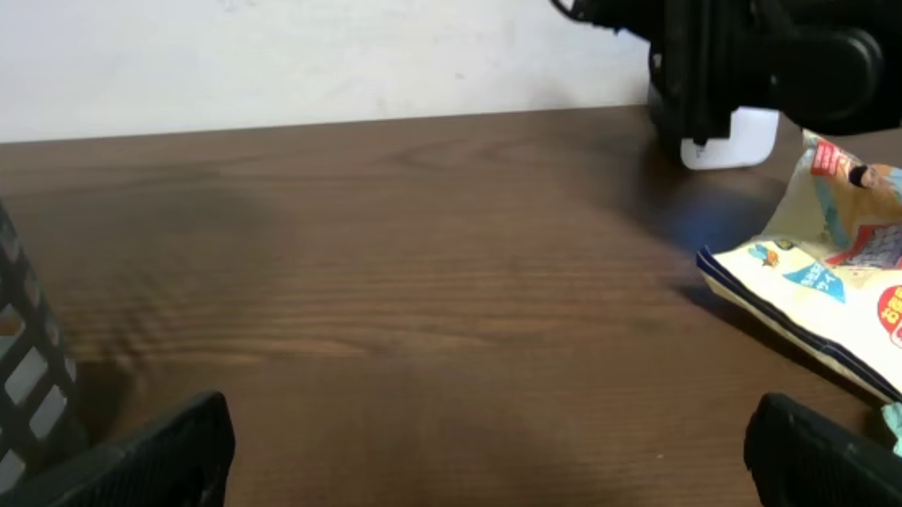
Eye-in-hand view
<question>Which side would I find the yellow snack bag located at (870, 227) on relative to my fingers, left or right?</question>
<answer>The yellow snack bag located at (870, 227)? right.</answer>
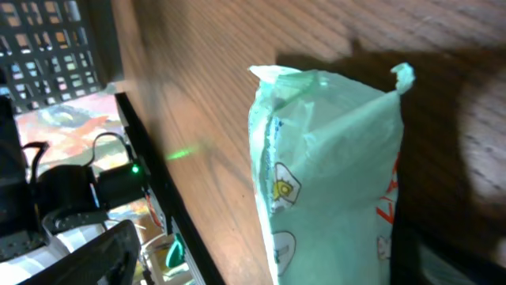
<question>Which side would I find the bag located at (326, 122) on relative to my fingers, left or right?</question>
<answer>The bag located at (326, 122)? right.</answer>
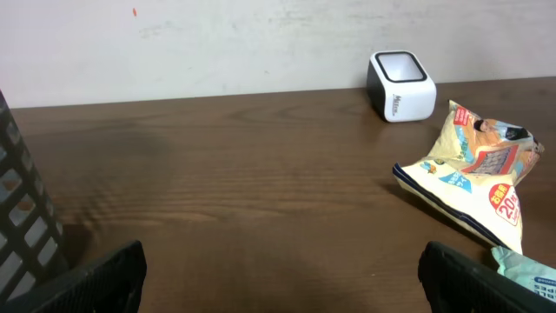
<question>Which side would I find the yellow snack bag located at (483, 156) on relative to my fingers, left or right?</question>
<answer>The yellow snack bag located at (483, 156)? right.</answer>
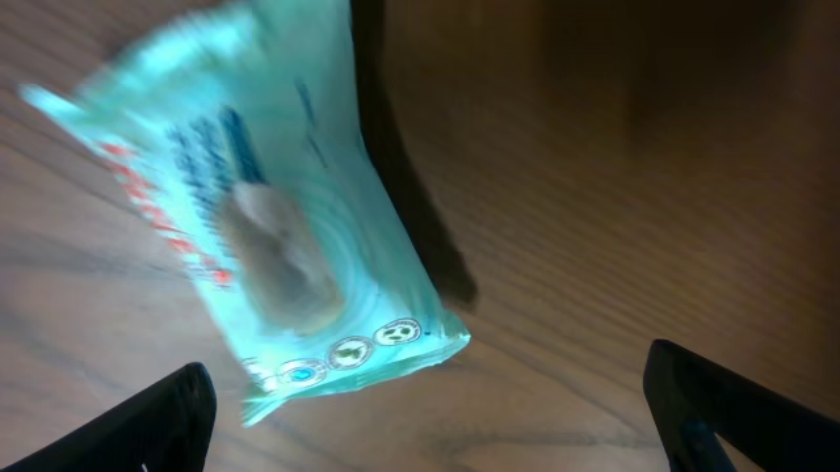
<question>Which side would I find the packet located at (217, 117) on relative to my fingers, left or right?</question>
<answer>The packet located at (217, 117)? left.</answer>
